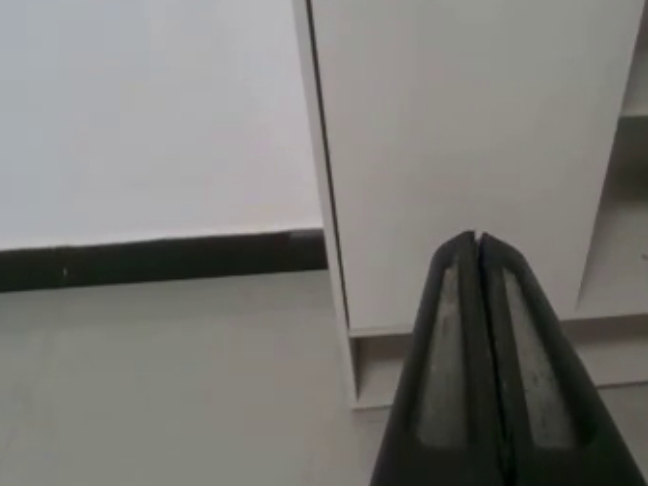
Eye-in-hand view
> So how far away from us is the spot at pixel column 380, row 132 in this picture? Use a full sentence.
From where the picture was taken, the spot at pixel column 380, row 132 is about 0.464m away.
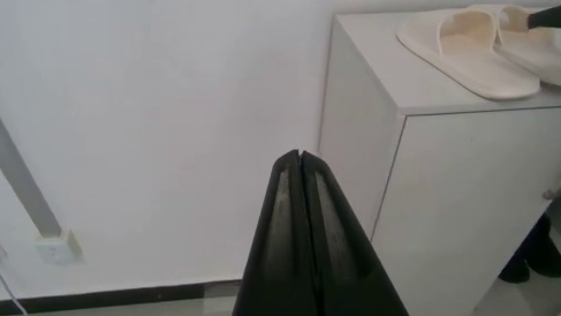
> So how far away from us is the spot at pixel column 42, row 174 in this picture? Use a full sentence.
From where the picture was taken, the spot at pixel column 42, row 174 is about 0.608m away.
